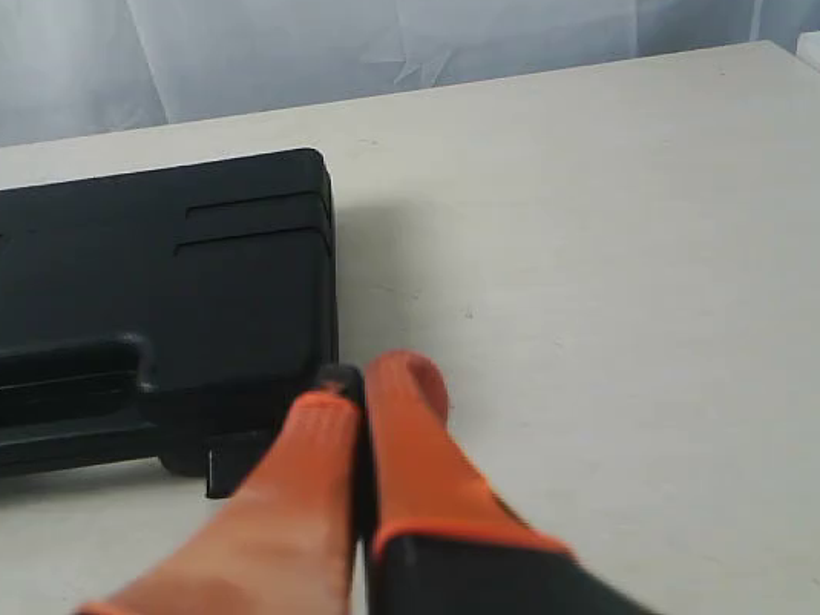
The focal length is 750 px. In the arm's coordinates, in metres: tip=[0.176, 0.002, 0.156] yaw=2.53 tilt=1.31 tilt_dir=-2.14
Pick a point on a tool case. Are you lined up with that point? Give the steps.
Tool case: pixel (111, 278)
Going straight down, the gripper lands: below the picture
Error right in the picture ≈ -0.152 m
Error up in the picture ≈ 0.224 m
Picture right, in the arm's axes = (cos(yaw), sin(yaw)) = (cos(2.53), sin(2.53)) = (-0.819, 0.574)
Picture up, in the arm's axes = (-sin(yaw), cos(yaw)) = (-0.574, -0.819)
Move = error right · picture right + error up · picture up = -0.152 · (-0.819, 0.574) + 0.224 · (-0.574, -0.819) = (-0.004, -0.271) m
New position = tip + move = (0.176, 0.002) + (-0.004, -0.271) = (0.172, -0.269) m
Length of the move = √((-0.004)² + (-0.271)²) = 0.271 m
Lined up (within 0.02 m)? 0.271 ≥ 0.02, so no
